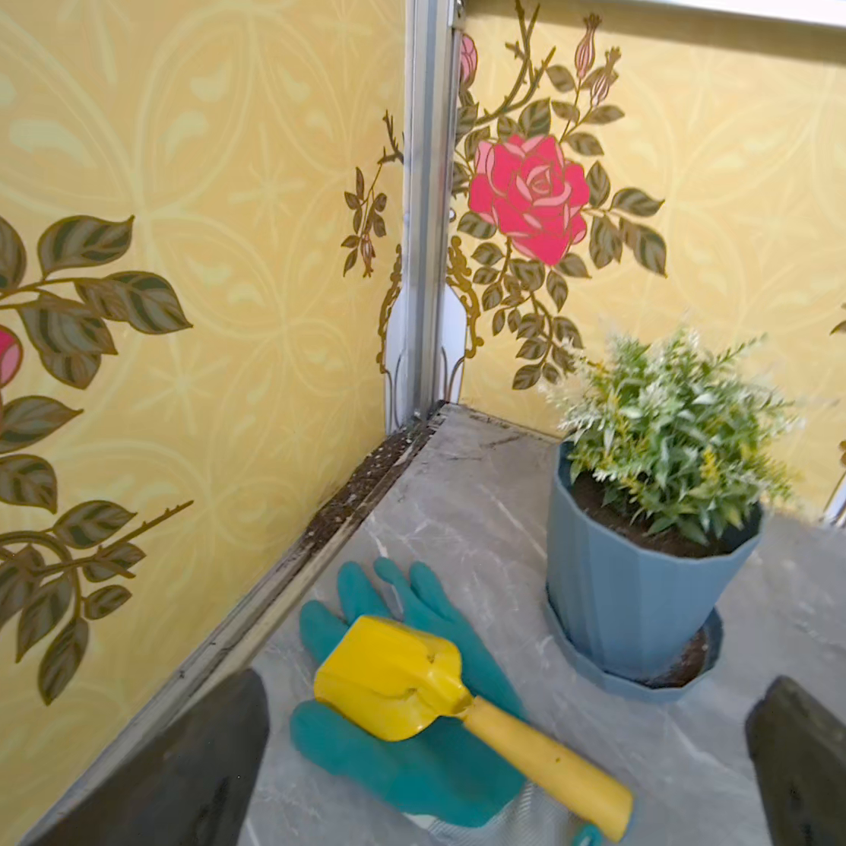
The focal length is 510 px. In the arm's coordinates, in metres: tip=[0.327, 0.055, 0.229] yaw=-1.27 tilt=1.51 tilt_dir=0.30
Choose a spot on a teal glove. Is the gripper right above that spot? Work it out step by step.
Teal glove: at (396, 762)
Going straight down, the gripper lands: below the image
Offset right in the image: about -0.032 m
Offset up in the image: about 0.093 m
Image right, in the arm's axes = (cos(yaw), sin(yaw)) = (cos(-1.27), sin(-1.27)) = (0.296, -0.955)
Image up, in the arm's axes = (-sin(yaw), cos(yaw)) = (0.955, 0.296)
Move = offset right * image right + offset up * image up = -0.032 * (0.296, -0.955) + 0.093 * (0.955, 0.296) = (0.079, 0.058) m
New position = tip + move = (0.327, 0.055) + (0.079, 0.058) = (0.406, 0.113) m
Length of the move = sqrt(0.079^2 + 0.058^2) = 0.098 m
Lined up (within 0.02 m)? 0.098 >= 0.02, so no
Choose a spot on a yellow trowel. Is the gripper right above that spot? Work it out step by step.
Yellow trowel: at (390, 677)
Going straight down, the gripper lands: below the image
Offset right in the image: about -0.042 m
Offset up in the image: about 0.131 m
Image right, in the arm's axes = (cos(yaw), sin(yaw)) = (cos(-1.27), sin(-1.27)) = (0.296, -0.955)
Image up, in the arm's axes = (-sin(yaw), cos(yaw)) = (0.955, 0.296)
Move = offset right * image right + offset up * image up = -0.042 * (0.296, -0.955) + 0.131 * (0.955, 0.296) = (0.113, 0.079) m
New position = tip + move = (0.327, 0.055) + (0.113, 0.079) = (0.440, 0.134) m
Length of the move = sqrt(0.113^2 + 0.079^2) = 0.138 m
Lined up (within 0.02 m)? 0.138 >= 0.02, so no
